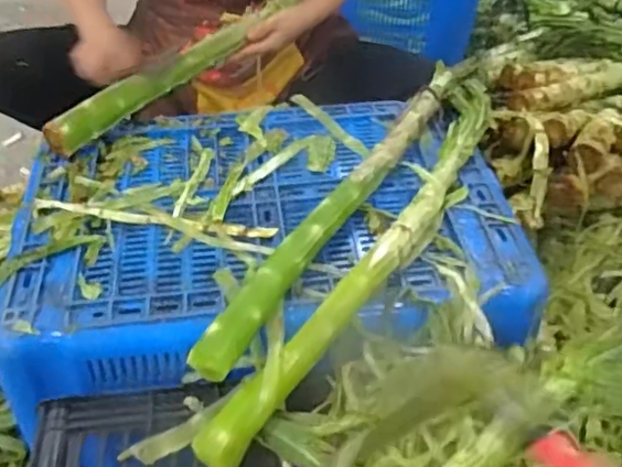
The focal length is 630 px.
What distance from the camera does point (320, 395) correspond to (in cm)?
60.0

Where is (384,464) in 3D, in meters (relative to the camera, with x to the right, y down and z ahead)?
(0.064, 0.201, 0.552)

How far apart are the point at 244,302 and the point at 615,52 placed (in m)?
1.07

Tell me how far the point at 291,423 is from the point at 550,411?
234mm

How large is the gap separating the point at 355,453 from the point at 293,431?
0.194 ft

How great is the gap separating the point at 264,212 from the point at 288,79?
0.41m

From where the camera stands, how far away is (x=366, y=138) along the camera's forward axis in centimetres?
86.7

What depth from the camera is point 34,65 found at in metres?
1.07

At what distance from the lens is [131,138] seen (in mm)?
853

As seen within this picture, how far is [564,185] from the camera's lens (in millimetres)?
943

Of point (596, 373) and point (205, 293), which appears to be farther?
point (205, 293)

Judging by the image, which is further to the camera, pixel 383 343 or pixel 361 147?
pixel 361 147

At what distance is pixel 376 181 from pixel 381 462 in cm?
33.0

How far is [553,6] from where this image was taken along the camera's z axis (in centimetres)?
154.9

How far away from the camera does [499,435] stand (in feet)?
1.79

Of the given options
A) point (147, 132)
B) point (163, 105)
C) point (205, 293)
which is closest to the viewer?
point (205, 293)

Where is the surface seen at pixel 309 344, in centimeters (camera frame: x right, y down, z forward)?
(-0.2, 10.4, 59.6)

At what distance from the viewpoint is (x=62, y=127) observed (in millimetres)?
792

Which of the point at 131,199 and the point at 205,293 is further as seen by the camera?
the point at 131,199

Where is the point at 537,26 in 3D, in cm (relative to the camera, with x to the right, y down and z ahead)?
(50.9, -46.5, 142.6)

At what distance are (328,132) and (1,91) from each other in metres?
0.58

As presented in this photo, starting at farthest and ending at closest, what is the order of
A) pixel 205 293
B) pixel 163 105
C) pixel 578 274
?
pixel 163 105
pixel 578 274
pixel 205 293

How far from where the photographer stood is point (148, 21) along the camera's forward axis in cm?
112.7
